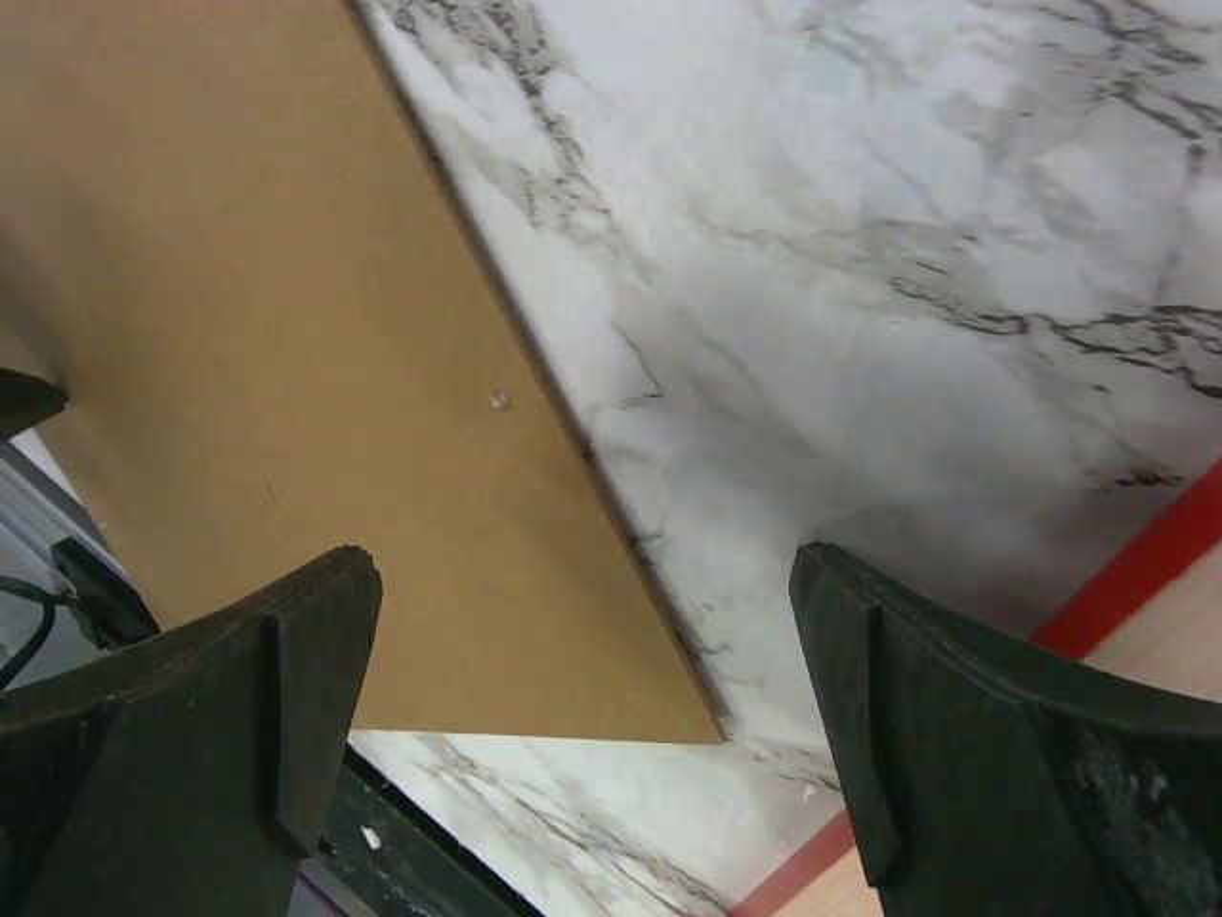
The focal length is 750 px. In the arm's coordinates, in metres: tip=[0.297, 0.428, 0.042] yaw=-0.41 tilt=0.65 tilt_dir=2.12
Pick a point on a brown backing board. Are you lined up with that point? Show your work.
Brown backing board: pixel (249, 281)
Spot straight below the gripper: (648, 502)
Gap right in the image: about -0.125 m
Gap up in the image: about 0.034 m
Image right, in the arm's axes = (cos(yaw), sin(yaw)) = (cos(-0.41), sin(-0.41)) = (0.917, -0.399)
Image up, in the arm's axes = (-sin(yaw), cos(yaw)) = (0.399, 0.917)
Move = gap right * image right + gap up * image up = -0.125 * (0.917, -0.399) + 0.034 * (0.399, 0.917) = (-0.101, 0.081) m
Goal = tip + move = (0.297, 0.428) + (-0.101, 0.081) = (0.196, 0.509) m
Length of the move = sqrt((-0.101)^2 + 0.081^2) = 0.129 m
Lined up (within 0.02 m)? 0.129 >= 0.02, so no
